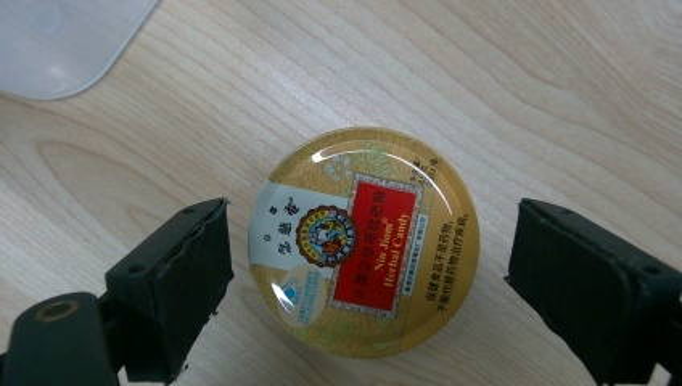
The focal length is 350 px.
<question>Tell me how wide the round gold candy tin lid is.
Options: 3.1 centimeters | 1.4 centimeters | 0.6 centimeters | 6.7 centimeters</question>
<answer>6.7 centimeters</answer>
